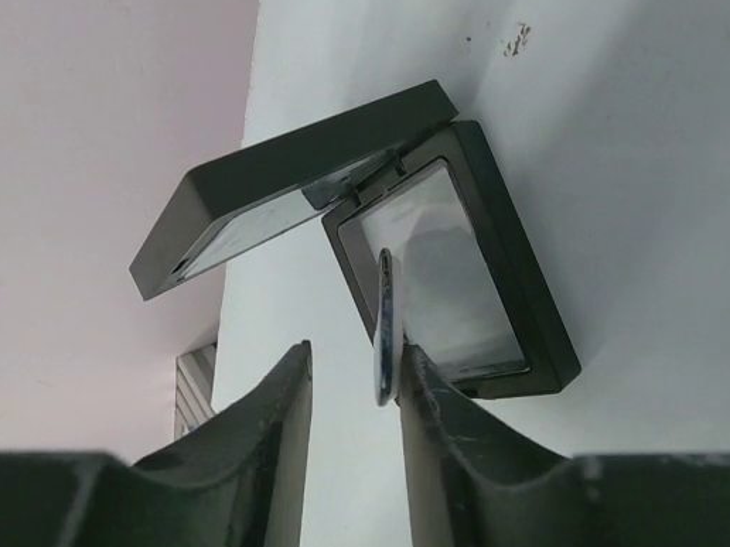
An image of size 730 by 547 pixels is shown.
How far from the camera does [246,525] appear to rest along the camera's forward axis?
5.9cm

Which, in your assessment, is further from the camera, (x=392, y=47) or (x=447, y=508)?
(x=392, y=47)

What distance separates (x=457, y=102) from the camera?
0.137 metres

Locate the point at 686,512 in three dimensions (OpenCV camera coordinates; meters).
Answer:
(0.019, 0.014, 0.032)

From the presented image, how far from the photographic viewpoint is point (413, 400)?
0.105 meters

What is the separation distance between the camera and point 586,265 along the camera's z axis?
122mm

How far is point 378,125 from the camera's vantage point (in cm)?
12.1

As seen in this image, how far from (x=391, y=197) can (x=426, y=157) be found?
0.020 m

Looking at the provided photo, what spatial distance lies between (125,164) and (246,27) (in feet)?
0.284

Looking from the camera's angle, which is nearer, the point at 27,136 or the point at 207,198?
the point at 207,198

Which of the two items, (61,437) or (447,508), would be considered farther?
(61,437)

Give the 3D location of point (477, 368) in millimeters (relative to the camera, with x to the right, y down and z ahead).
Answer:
(31, 26, 150)

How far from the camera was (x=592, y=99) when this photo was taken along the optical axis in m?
0.110

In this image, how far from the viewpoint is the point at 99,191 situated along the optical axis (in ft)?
0.878

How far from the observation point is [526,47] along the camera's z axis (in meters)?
0.118

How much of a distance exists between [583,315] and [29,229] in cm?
24.9

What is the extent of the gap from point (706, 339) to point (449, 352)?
0.223 feet

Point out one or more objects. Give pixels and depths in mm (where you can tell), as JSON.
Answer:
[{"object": "brooch", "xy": [388, 317]}, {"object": "small black hinged box", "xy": [538, 330], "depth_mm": 130}]
